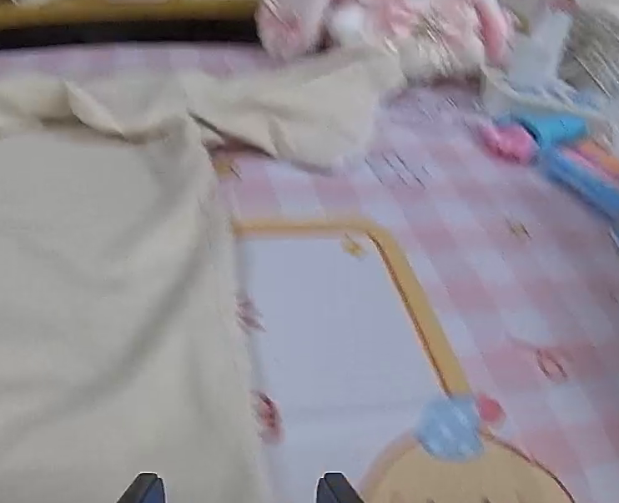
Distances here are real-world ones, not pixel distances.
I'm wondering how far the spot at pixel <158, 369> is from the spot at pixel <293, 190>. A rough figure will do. About 0.18 m.
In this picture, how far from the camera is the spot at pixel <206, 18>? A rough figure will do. About 0.63 m.
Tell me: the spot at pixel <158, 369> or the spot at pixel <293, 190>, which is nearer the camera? The spot at pixel <158, 369>.
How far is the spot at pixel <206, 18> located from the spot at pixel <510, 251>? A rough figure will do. About 0.41 m.
